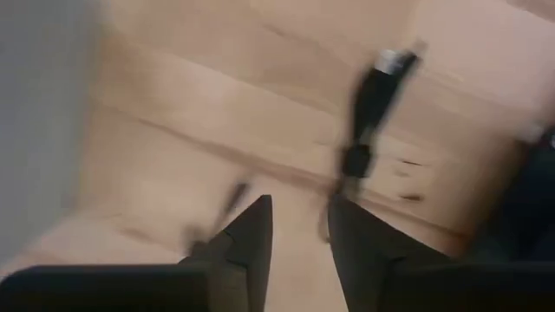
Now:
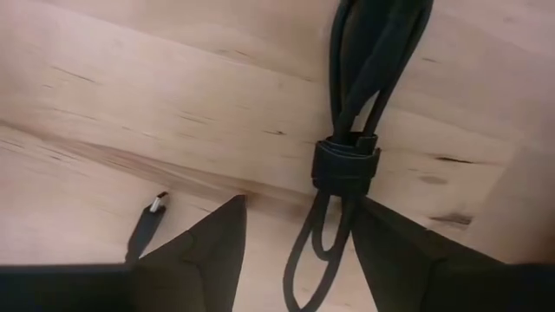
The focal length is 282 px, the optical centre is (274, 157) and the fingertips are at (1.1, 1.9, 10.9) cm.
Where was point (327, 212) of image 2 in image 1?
[343, 190]
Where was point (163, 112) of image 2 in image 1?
[256, 128]
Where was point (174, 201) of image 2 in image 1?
[254, 179]
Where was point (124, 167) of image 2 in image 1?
[228, 157]
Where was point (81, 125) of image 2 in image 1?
[205, 131]
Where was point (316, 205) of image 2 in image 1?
[341, 185]
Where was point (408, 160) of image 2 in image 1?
[387, 162]
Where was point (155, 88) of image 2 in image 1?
[254, 115]
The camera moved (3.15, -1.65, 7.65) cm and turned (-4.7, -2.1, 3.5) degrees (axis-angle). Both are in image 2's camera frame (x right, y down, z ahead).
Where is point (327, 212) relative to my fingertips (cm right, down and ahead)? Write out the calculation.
Match in image 1: (343, 190)
Lens distortion: small
Corrected for the turn = (343, 190) rotated by (4.7, 2.1, -3.5) degrees = (355, 162)
Shift in y = 162 - 212 = -50 px
Pixels from centre = 162 - 157 = 5 px
Depth = (focal length * move down - pixels from centre * move ahead) / shift = (282 * (-1.65) - 5 * 7.65) / (-50) = (-465.3 - 38.25) / (-50) = -503.55 / (-50) = 10.1 cm
Right of the camera = (x - centre x) * depth / focal length = (327 - 274) * 10.1 / 282 = 1.9 cm
Down from the camera = (y - centre y) * depth / focal length = (212 - 157) * 10.1 / 282 = 2.0 cm
Offset = (right, down, depth) - fingertips = (1.9, 2.0, 10.1) - (1.1, 1.9, 10.9) = (0.8, 0.1, -0.8) cm
Is that point where the fingertips would close? yes
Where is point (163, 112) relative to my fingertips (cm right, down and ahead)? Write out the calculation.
Match in image 1: (256, 128)
Lens distortion: small
Corrected for the turn = (256, 128) rotated by (4.7, 2.1, -3.5) degrees = (264, 105)
Shift in x = 264 - 163 = 101 px
Pixels from centre = 264 - 274 = -10 px
Depth = (focal length * move right - pixels from centre * move ahead) / shift = (282 * 3.15 - (-10) * 7.65) / 101 = (888.3 - (-76.5)) / 101 = 964.8 / 101 = 9.6 cm
Right of the camera = (x - centre x) * depth / focal length = (163 - 274) * 9.6 / 282 = -3.8 cm
Down from the camera = (y - centre y) * depth / focal length = (112 - 157) * 9.6 / 282 = -1.5 cm
Offset = (right, down, depth) - fingertips = (-3.8, -1.5, 9.6) - (1.1, 1.9, 10.9) = (-4.9, -3.4, -1.3) cm
Is that point where the fingertips would close? no
